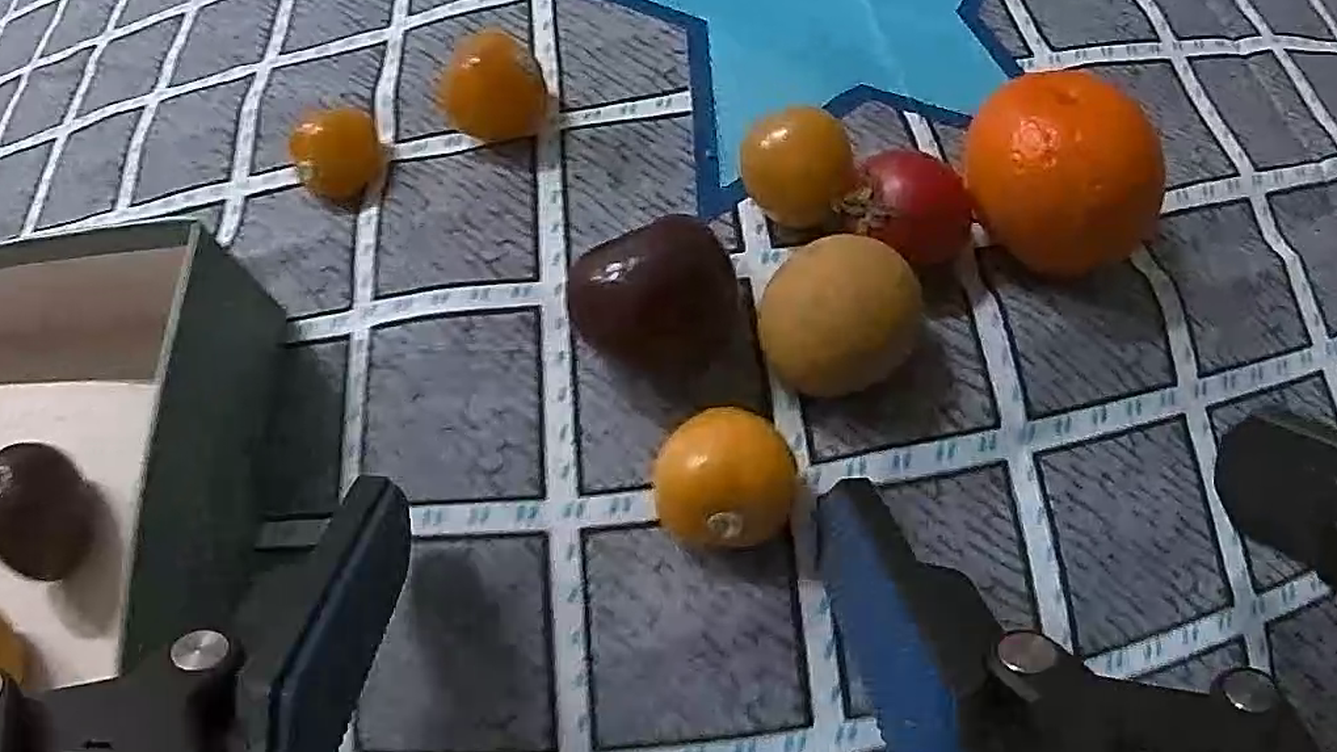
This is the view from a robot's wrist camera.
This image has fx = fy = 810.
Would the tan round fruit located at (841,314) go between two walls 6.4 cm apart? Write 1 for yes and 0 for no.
1
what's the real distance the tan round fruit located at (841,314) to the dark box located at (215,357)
Approx. 10 cm.
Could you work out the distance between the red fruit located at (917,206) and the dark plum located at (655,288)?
Approx. 5 cm.
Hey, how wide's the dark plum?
Approx. 3 cm.
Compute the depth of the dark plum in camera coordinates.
Approx. 13 cm.
